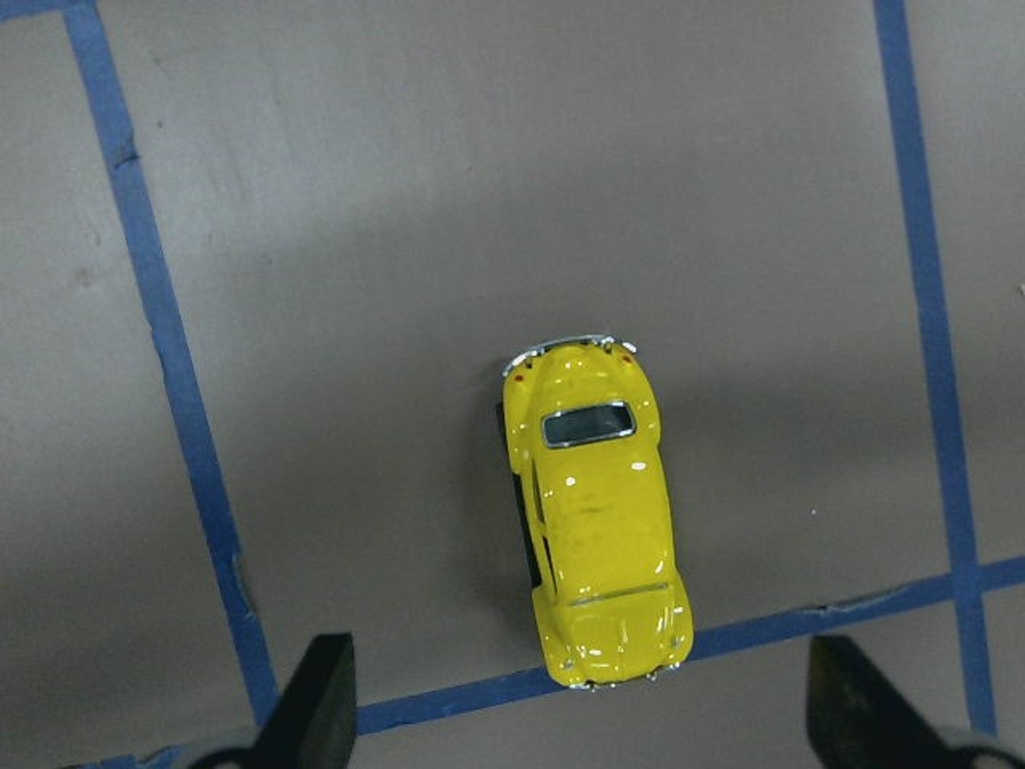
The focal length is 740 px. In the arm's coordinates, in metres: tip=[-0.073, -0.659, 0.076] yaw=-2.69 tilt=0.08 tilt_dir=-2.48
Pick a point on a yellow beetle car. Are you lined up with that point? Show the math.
Yellow beetle car: at (578, 412)
Spot straight below the gripper: (547, 568)
Offset right in the picture ≈ 0.010 m
Offset up in the picture ≈ 0.045 m
Picture right, in the arm's axes = (cos(yaw), sin(yaw)) = (cos(-2.69), sin(-2.69)) = (-0.900, -0.436)
Picture up, in the arm's axes = (-sin(yaw), cos(yaw)) = (0.436, -0.900)
Move = offset right × picture right + offset up × picture up = 0.010 × (-0.900, -0.436) + 0.045 × (0.436, -0.900) = (0.011, -0.045) m
New position = tip + move = (-0.073, -0.659) + (0.011, -0.045) = (-0.062, -0.704) m
Distance to move = √(0.011² + (-0.045)²) = 0.046 m
Lined up (within 0.02 m)? 0.046 ≥ 0.02, so no
